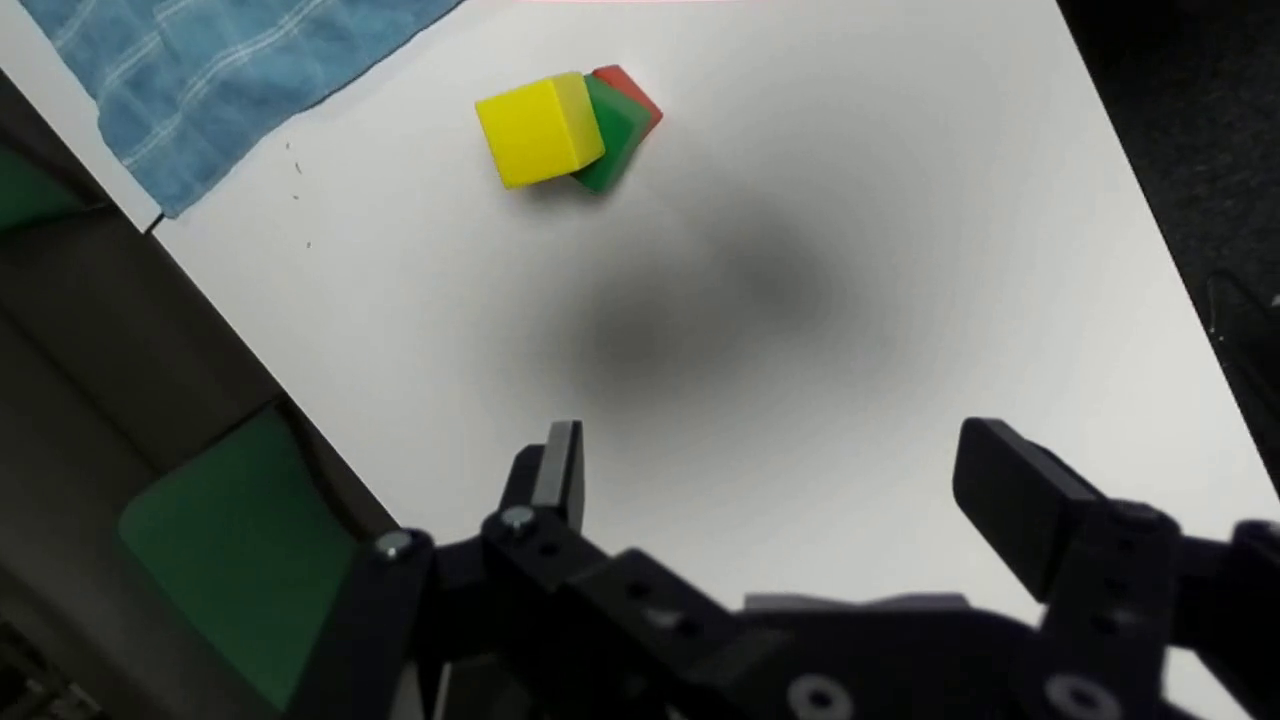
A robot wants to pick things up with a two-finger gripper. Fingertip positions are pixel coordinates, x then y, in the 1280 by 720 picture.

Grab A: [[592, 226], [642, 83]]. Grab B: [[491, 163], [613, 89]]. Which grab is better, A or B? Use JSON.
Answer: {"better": "B", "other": "slips"}

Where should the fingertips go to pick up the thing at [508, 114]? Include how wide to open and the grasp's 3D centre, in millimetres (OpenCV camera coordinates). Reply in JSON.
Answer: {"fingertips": [[550, 51], [559, 193]], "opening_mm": 78, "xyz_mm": [-43, -135, 396]}

